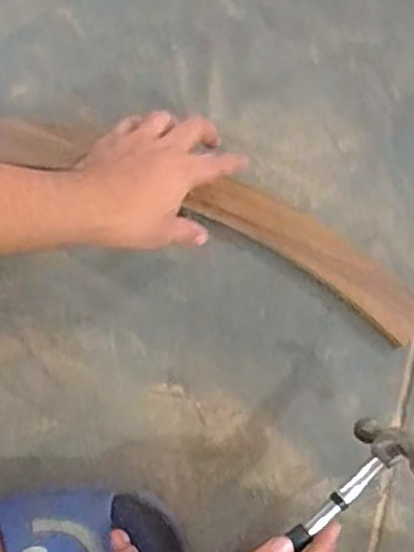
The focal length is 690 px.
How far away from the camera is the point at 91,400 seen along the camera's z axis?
2.021 ft

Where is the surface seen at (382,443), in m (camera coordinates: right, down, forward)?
(0.134, 0.129, 0.526)

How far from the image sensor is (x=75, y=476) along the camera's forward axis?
0.594 metres

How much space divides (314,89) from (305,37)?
0.059 m

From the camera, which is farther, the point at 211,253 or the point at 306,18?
the point at 306,18

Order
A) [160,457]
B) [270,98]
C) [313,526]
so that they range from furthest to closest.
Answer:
[270,98] > [160,457] > [313,526]

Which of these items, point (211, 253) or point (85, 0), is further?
point (85, 0)

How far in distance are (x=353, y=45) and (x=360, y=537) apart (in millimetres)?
479

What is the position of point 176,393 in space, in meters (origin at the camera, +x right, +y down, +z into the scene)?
(-0.028, 0.107, 0.620)

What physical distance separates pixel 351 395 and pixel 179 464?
6.59 inches

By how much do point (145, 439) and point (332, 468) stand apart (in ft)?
0.552

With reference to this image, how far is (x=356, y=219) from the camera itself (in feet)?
2.188

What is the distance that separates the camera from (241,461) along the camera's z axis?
60.8cm

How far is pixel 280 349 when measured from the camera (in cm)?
62.8

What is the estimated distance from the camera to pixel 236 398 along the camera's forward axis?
0.620m

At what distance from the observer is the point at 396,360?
62.7cm

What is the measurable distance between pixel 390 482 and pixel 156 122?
372 mm

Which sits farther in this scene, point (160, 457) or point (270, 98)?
point (270, 98)

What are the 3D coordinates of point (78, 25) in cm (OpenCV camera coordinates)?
(-13.4, -25.8, 72.1)

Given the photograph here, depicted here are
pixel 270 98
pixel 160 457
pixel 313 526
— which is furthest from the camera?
pixel 270 98

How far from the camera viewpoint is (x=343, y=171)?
679 mm

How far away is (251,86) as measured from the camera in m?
0.708

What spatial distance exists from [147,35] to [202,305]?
29.7cm
